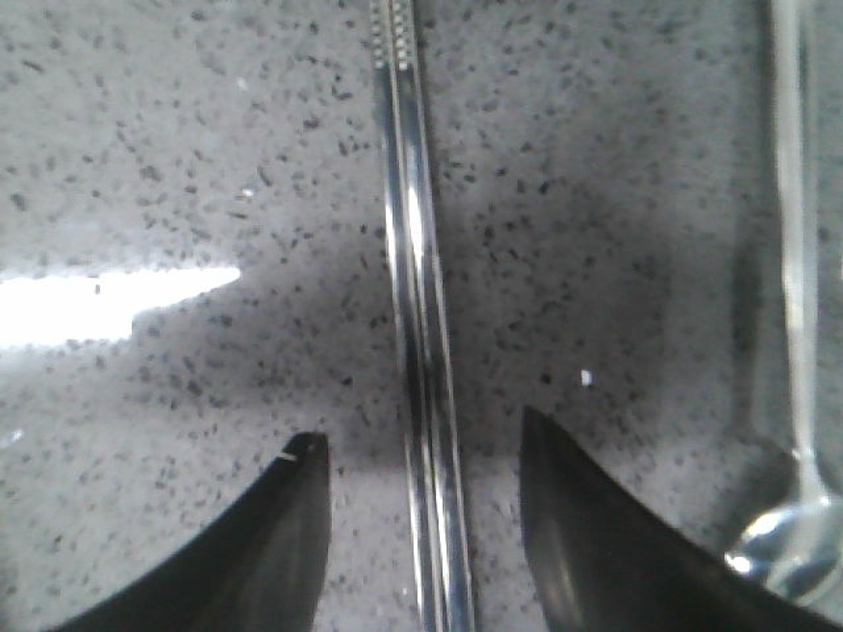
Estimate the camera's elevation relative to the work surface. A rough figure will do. The lens's height over the work surface is 131 millimeters.
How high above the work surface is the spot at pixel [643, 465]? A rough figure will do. Relative to the work surface, the height of the spot at pixel [643, 465] is 0 millimeters.
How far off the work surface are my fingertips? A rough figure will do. The tool tip's height over the work surface is 27 millimeters.
